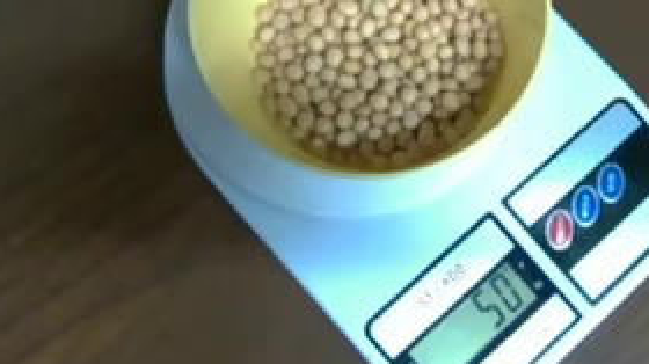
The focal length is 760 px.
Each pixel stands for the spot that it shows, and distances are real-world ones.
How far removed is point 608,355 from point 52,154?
24.8 cm

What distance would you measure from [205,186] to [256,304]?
0.055 meters

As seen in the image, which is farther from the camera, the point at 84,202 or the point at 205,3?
the point at 84,202

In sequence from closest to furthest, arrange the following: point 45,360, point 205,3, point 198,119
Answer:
point 205,3 → point 198,119 → point 45,360

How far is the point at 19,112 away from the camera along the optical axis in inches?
13.56

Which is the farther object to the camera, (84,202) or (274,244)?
(84,202)

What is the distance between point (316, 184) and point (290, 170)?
0.41 inches

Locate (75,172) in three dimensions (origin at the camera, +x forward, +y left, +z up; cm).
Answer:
(33.6, 10.3, 0.4)

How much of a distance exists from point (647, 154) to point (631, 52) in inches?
2.21

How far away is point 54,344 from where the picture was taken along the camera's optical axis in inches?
12.59

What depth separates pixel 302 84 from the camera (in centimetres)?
28.3

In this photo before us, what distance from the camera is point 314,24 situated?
28.6 cm

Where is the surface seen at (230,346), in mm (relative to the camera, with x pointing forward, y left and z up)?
(312, 37, -66)

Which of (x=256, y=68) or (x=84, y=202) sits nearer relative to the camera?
(x=256, y=68)

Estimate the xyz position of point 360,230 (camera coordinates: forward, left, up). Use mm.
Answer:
(292, -15, -19)

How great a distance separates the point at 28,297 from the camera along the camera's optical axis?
0.325m

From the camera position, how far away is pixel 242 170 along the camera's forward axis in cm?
28.4

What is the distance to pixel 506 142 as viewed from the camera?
0.295 meters

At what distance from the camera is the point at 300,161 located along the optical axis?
0.242 m

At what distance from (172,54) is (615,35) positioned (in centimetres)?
18.9

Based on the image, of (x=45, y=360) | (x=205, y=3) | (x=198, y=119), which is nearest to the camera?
(x=205, y=3)

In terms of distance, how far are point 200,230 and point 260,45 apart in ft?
0.275

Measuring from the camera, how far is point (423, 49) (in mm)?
278
